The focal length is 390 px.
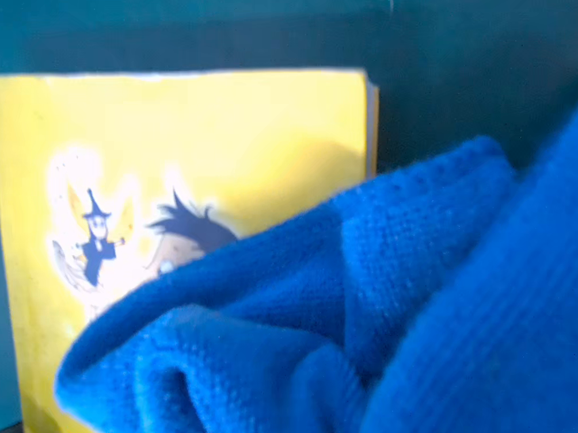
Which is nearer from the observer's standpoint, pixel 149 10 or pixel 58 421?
pixel 149 10

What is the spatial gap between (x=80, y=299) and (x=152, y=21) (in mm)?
86

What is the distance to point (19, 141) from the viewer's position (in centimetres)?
13.8

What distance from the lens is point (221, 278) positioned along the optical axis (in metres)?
0.097

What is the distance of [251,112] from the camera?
97mm

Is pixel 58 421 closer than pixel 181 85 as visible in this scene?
No

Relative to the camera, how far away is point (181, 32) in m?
0.122

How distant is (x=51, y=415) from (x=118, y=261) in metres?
0.069

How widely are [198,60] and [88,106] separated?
0.034m

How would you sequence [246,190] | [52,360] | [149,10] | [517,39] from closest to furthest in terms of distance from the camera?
[517,39]
[246,190]
[149,10]
[52,360]

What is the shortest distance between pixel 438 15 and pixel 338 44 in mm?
25

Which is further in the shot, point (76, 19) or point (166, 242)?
point (76, 19)

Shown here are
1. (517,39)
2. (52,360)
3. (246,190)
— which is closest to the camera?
(517,39)

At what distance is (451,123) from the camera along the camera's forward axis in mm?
86

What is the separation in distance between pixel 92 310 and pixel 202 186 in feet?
0.200

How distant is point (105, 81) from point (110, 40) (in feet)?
0.096

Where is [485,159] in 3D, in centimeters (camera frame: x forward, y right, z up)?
(7.7, 4.2, 1.1)

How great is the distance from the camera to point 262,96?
95 mm

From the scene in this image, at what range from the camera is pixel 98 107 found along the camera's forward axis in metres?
0.120

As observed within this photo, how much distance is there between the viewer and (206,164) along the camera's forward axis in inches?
4.18

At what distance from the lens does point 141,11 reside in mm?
129

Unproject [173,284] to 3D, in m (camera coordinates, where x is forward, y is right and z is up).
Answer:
(0.099, -0.027, -0.016)

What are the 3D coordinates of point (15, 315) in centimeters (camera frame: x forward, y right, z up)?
(15.3, -9.7, -3.3)
